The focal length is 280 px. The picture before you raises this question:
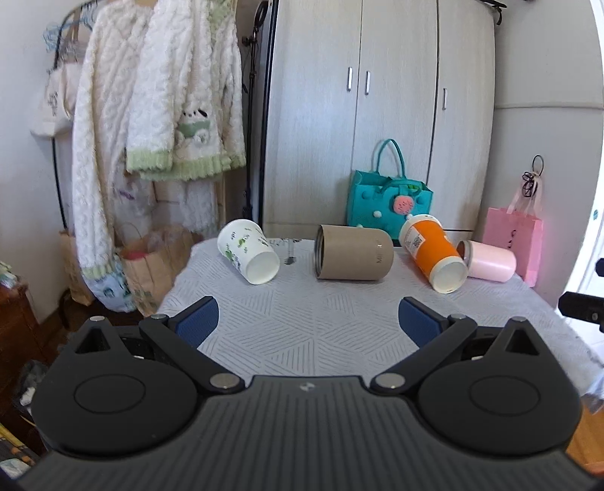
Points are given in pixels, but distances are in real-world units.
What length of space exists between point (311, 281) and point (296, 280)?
0.021 meters

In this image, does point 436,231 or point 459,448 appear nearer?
point 459,448

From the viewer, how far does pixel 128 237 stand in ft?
4.109

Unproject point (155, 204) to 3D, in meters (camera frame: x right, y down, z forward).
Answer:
(-0.713, -0.138, 1.203)

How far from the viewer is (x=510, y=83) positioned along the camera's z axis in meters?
0.904

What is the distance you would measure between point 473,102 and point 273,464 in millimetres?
1402

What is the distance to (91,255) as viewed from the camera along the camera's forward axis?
676mm

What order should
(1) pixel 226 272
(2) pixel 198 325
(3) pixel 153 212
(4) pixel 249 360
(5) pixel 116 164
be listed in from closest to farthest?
(2) pixel 198 325 → (4) pixel 249 360 → (1) pixel 226 272 → (5) pixel 116 164 → (3) pixel 153 212

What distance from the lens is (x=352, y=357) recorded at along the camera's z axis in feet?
0.845

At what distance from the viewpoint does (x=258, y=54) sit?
1058 mm

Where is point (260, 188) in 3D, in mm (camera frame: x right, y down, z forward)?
(-166, -164, 1015)

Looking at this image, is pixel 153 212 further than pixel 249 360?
Yes

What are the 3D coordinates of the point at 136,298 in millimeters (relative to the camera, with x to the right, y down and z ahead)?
(-654, 251, 931)

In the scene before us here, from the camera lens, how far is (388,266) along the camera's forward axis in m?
0.379

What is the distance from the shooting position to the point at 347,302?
13.77 inches

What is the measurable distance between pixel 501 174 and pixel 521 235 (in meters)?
0.385

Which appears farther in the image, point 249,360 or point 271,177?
point 271,177

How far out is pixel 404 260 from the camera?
1.571 ft

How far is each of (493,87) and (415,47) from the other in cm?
46.4

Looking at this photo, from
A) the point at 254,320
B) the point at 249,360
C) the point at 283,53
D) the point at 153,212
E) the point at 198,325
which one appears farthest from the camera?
the point at 153,212

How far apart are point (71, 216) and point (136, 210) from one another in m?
0.347

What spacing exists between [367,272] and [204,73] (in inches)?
26.35

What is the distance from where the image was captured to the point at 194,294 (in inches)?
12.88
